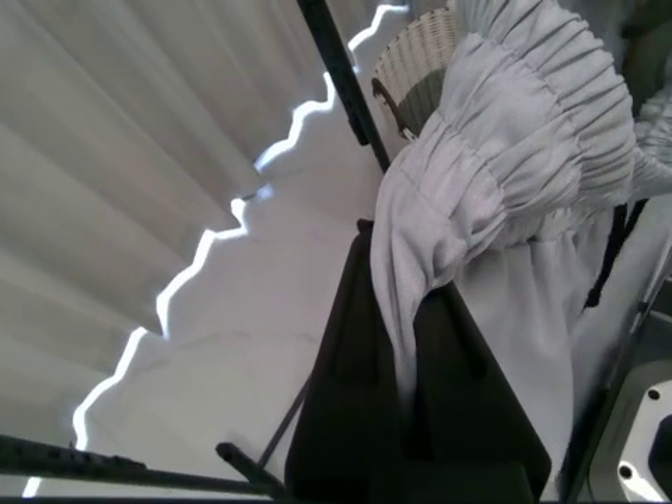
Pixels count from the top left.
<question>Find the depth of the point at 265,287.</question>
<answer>140.3 centimetres, roughly.</answer>
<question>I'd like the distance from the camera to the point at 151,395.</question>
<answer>It's 134.7 centimetres away.</answer>
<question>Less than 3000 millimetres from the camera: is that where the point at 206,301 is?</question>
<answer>Yes.</answer>
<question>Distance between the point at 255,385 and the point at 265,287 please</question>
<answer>~29.9 centimetres</answer>
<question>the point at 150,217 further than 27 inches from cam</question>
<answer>Yes.</answer>
